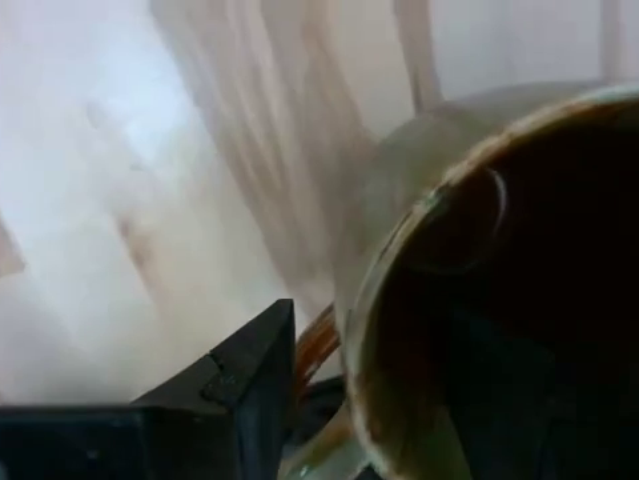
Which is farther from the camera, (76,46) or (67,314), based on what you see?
(67,314)

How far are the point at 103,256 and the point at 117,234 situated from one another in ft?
0.041

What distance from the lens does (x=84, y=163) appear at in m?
0.173

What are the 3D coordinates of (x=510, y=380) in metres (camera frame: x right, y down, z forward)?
(0.031, 0.023, 0.069)

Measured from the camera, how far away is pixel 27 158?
0.557 ft

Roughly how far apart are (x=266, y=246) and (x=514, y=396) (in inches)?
5.39

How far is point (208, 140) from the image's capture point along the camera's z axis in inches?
6.89

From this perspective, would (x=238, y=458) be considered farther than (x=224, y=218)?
No

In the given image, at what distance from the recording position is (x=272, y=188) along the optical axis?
184 millimetres

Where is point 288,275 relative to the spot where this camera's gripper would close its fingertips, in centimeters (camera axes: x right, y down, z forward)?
(-2.6, -0.4, 8.7)

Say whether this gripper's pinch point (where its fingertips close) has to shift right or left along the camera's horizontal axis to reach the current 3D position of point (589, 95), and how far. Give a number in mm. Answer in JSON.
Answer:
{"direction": "right", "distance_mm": 31}

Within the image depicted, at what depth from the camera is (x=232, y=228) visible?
187 mm

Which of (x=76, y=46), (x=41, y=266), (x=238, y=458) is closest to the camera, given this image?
(x=238, y=458)

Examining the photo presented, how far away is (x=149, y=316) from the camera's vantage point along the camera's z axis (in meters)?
0.197

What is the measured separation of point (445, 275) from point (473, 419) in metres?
0.111

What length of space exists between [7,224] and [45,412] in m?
0.179

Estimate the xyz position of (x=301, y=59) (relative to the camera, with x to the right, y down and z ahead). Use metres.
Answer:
(-0.007, -0.070, 0.168)

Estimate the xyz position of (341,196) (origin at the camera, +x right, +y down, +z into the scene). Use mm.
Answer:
(10, -19, 187)

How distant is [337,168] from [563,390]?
13.5 cm

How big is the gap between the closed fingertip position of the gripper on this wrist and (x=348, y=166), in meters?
0.090

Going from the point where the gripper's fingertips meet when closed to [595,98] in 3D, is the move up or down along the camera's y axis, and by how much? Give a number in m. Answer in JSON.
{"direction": "up", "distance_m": 0.042}

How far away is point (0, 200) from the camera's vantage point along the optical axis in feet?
0.571

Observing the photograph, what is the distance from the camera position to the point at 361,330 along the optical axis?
72mm

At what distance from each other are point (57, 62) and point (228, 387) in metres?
0.156

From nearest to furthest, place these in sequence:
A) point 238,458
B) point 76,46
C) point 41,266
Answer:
1. point 238,458
2. point 76,46
3. point 41,266

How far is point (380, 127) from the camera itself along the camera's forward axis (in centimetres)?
17.9
